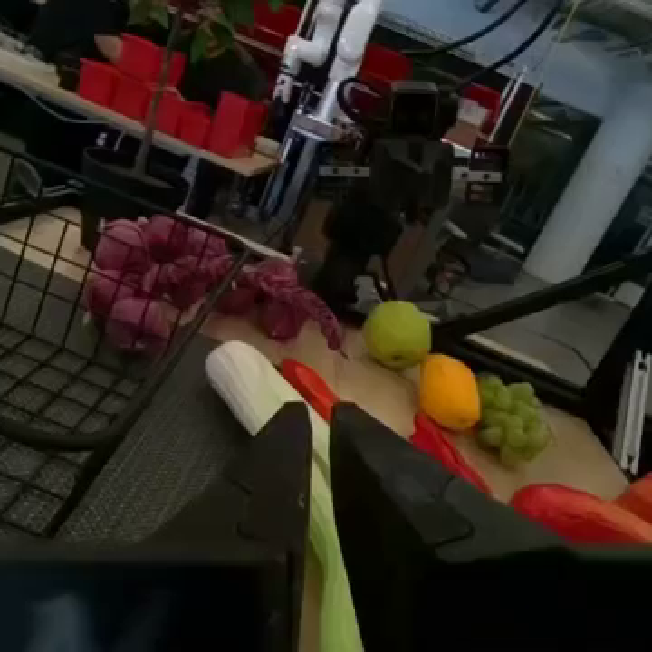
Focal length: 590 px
the yellow fruit at (451,401) - width (cm): 5
camera range to the yellow fruit at (451,401) (cm): 55
